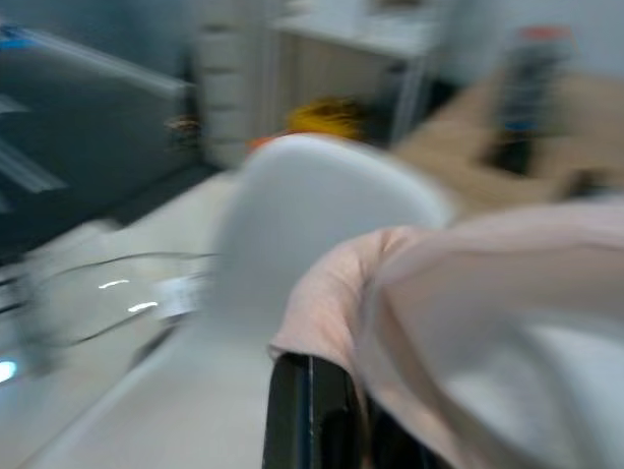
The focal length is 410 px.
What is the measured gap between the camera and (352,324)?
0.083 meters

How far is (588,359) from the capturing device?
79 millimetres

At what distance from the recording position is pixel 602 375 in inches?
3.01

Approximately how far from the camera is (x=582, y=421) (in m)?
0.072

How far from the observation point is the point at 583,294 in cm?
9.0

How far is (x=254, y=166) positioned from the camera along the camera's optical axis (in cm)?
47.6

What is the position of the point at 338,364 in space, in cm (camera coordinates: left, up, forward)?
(-0.5, -2.2, 7.0)

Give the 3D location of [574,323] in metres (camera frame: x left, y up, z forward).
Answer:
(-0.054, -0.018, 0.085)

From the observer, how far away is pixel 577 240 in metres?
0.098

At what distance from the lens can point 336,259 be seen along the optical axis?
104 millimetres

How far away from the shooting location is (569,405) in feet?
0.243
